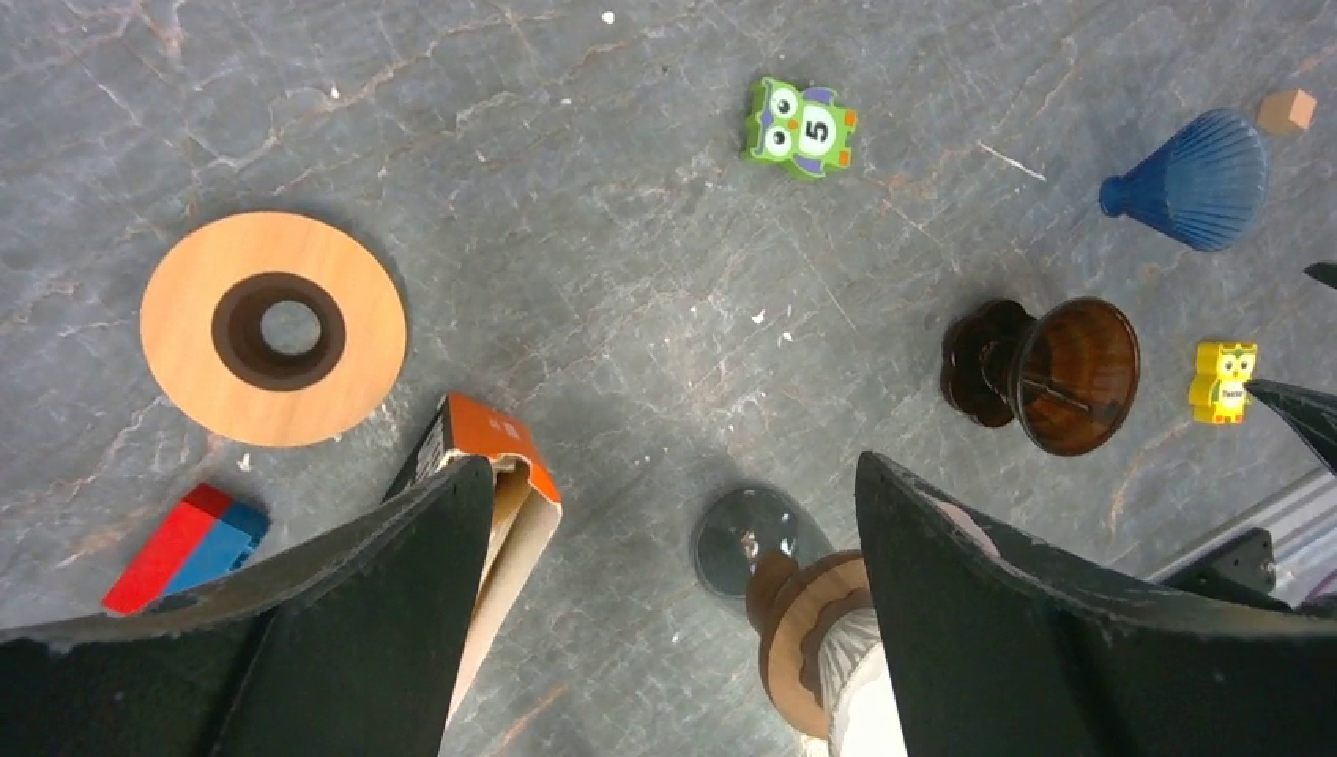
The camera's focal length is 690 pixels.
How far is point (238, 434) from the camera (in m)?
0.34
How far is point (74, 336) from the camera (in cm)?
33.9
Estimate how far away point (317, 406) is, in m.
0.35
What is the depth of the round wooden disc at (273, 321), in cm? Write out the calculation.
Physical size ≈ 11.8 cm
Edge pixels: (273, 213), (273, 445)
Size in the image = 445 - 213 = 232 px
Depth = focal length × physical size / size in the image = 690 × 11.8 / 232 = 35.1 cm
